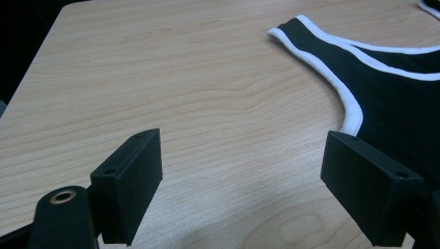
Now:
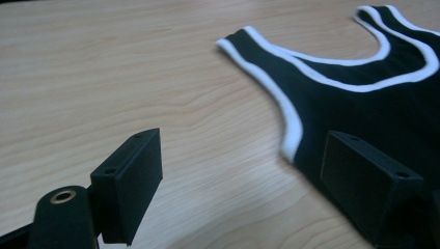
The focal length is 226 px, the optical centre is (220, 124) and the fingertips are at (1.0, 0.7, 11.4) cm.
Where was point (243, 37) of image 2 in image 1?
[296, 25]
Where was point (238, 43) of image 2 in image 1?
[290, 32]
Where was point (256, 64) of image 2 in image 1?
[311, 53]
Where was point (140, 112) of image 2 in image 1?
[199, 96]
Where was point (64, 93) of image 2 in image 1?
[130, 78]
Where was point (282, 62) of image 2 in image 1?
[338, 51]
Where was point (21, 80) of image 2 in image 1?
[93, 66]
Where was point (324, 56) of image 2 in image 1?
[384, 45]
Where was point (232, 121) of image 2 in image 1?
[289, 106]
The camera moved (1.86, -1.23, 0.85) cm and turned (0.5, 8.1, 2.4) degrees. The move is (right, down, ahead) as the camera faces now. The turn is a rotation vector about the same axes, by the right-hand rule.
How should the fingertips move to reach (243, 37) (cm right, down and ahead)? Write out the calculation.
Match in image 1: (296, 25)
Lens distortion: small
With the camera's turn undone = (296, 25) rotated by (-0.5, -8.1, -2.4) degrees = (258, 28)
Disparity in x = 258 - 243 = 15 px
Pixels from centre = 258 - 220 = 38 px
Depth = (focal length × move right - pixels from centre × move ahead) / disparity = (226 × 1.86 - 38 × 0.85) / 15 = (420.36 - 32.3) / 15 = 388.06 / 15 = 25.9 cm
Right of the camera = (x - centre x) × depth / focal length = (243 - 220) × 25.9 / 226 = 2.6 cm
Down from the camera = (y - centre y) × depth / focal length = (37 - 124) × 25.9 / 226 = -10.0 cm
From the fingertips = (right, down, depth) - fingertips = (2.6, -10.0, 25.9) - (1.0, 0.7, 11.4) = (1.6, -10.7, 14.5) cm
Between the fingers? no
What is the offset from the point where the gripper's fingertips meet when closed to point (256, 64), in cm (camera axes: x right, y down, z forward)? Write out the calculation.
Match in image 1: (311, 53)
Lens distortion: small
With the camera's turn undone = (311, 53) rotated by (-0.5, -8.1, -2.4) degrees = (273, 55)
Disparity in x = 273 - 256 = 17 px
Pixels from centre = 273 - 220 = 53 px
Depth = (focal length × move right - pixels from centre × move ahead) / disparity = (226 × 1.86 - 53 × 0.85) / 17 = (420.36 - 45.05) / 17 = 375.31 / 17 = 22.1 cm
Right of the camera = (x - centre x) × depth / focal length = (256 - 220) × 22.1 / 226 = 3.5 cm
Down from the camera = (y - centre y) × depth / focal length = (64 - 124) × 22.1 / 226 = -5.9 cm
From the fingertips = (right, down, depth) - fingertips = (3.5, -5.9, 22.1) - (1.0, 0.7, 11.4) = (2.5, -6.6, 10.7) cm
Between the fingers? no
